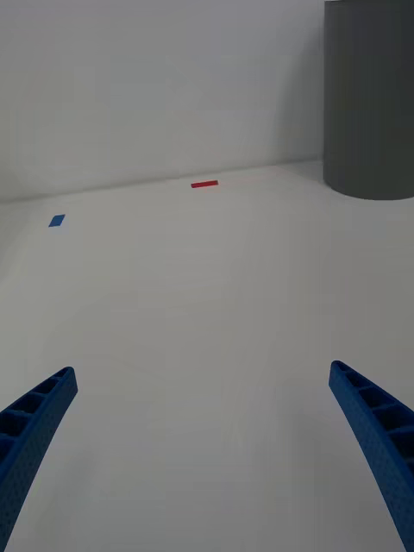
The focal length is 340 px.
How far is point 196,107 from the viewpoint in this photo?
53.0 centimetres

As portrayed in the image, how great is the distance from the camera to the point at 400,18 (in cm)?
33.0

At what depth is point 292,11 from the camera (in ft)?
1.516

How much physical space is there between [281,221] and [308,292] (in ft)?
0.476

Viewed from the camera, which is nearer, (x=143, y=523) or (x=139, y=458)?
(x=143, y=523)

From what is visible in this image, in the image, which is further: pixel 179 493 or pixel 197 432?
pixel 197 432

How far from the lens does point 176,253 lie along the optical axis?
0.422 metres

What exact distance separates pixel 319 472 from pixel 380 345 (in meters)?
0.124

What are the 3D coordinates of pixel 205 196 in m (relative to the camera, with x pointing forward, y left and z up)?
(0.534, 0.000, 0.129)

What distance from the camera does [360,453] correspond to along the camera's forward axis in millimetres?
204

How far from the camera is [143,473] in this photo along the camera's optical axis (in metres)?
0.209

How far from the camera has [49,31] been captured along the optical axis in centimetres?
45.7

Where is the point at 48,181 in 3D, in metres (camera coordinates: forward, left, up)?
(0.589, 0.274, 0.168)

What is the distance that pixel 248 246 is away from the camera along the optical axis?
416 millimetres

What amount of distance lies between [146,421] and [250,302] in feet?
0.498

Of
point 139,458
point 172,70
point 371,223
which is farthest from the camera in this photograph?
point 172,70

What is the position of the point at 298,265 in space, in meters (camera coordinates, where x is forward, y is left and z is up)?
(0.377, -0.103, 0.014)

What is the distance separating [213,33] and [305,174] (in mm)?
247

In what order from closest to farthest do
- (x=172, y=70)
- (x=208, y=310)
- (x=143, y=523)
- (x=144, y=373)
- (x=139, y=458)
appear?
1. (x=143, y=523)
2. (x=139, y=458)
3. (x=144, y=373)
4. (x=208, y=310)
5. (x=172, y=70)

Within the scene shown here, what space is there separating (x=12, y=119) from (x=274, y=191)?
1.388 feet

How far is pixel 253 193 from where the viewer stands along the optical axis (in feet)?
1.720

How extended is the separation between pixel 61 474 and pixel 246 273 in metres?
0.248

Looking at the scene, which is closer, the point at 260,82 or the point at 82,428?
the point at 82,428
